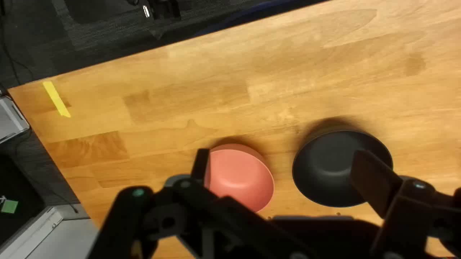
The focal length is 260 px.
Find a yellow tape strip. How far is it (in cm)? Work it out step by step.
Position in the image: (56, 99)
Edges: (46, 81), (66, 117)
Size in the image = √((66 − 46)² + (117 − 81)²) = 41 px
Real size ≈ 8.9 cm
Depth = focal length × real size / size in the image = 260 × 8.9 / 41 = 56.4 cm
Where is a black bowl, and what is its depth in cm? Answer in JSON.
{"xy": [333, 169], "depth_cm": 54.9}
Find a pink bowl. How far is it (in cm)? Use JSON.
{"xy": [239, 178], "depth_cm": 60.4}
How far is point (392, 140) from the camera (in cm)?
50.1
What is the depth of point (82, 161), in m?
0.680
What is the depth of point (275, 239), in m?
0.074
